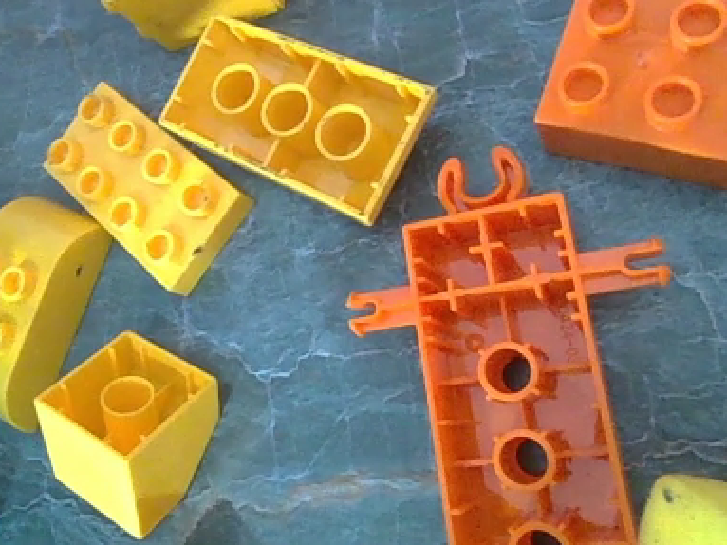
Q: From the camera's perspective, should a hand pushing the rounded yellow brick located at [12, 306] sideways away from the gripper start on its left or right side?
A: Right
Q: As a shutter curtain closes across the frame starting from the left, which is hidden last, the small yellow cube located at [128, 422] or the hollow yellow block located at [293, 116]?
A: The hollow yellow block
Q: If you were moving the small yellow cube located at [128, 422] instead, would you move it right or left, as the camera sees it, to put it dead centre?
A: Right
Q: If the photo is cropped starting at the lower edge, would the hollow yellow block located at [293, 116] be removed before the small yellow cube located at [128, 422]?
A: No
Q: Would rotating the camera to the right push the orange plate located at [695, 86] further from the centre of view?
A: No
Q: From the camera's viewpoint, on which side of the hollow yellow block located at [293, 116] is the rounded yellow brick located at [12, 306] not located: right or left?
A: Right
